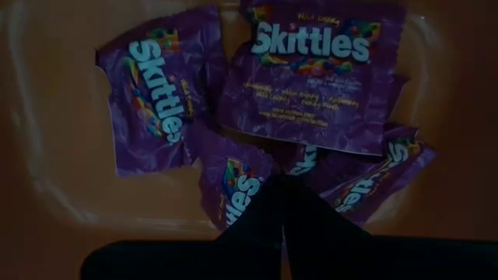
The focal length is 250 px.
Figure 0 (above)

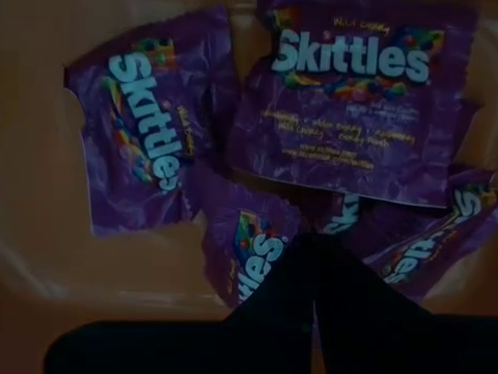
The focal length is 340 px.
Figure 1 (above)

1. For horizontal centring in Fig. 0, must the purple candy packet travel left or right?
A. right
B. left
A
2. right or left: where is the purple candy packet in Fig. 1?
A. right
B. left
B
